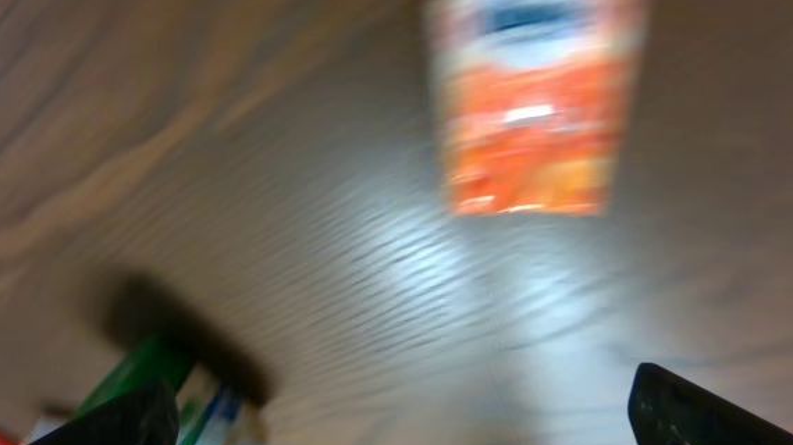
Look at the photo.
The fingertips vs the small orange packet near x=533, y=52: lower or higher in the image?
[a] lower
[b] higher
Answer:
a
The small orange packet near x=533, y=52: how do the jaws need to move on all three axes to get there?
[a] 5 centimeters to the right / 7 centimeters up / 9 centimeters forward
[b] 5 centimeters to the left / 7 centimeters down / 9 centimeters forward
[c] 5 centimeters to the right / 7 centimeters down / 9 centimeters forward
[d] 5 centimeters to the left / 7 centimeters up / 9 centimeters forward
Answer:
a
